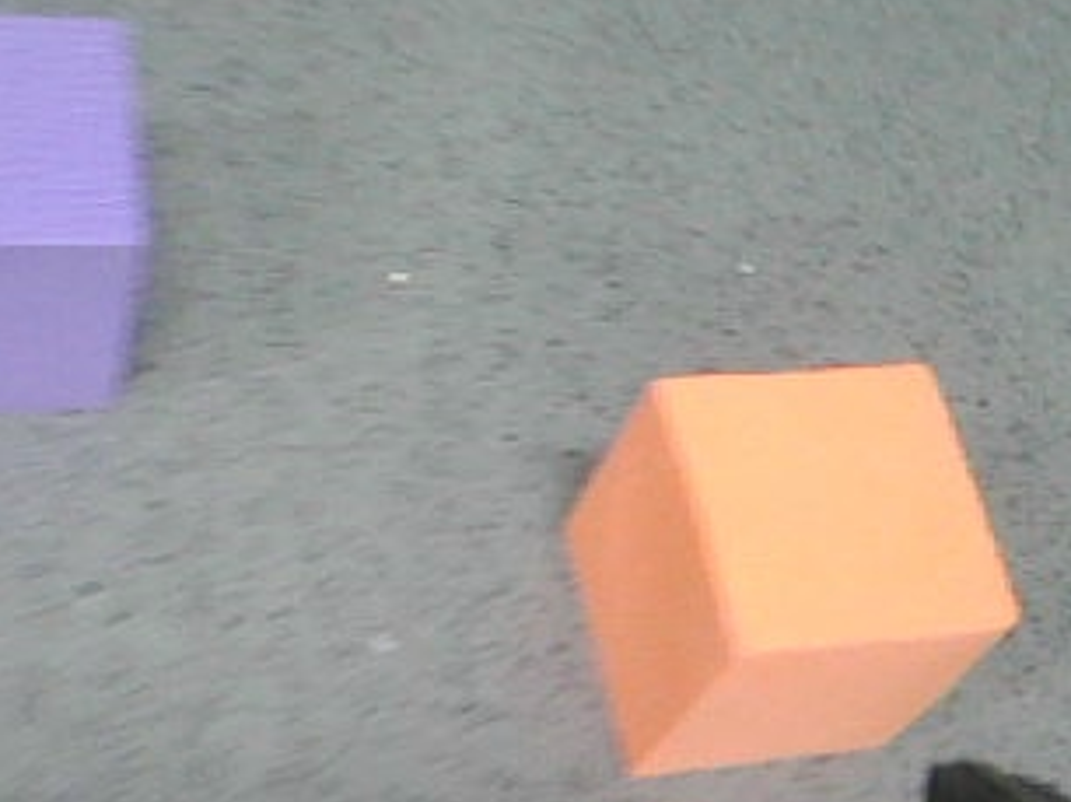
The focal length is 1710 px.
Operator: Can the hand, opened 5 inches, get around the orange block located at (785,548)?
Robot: Yes.
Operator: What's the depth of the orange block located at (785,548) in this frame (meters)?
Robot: That's 0.32 meters.
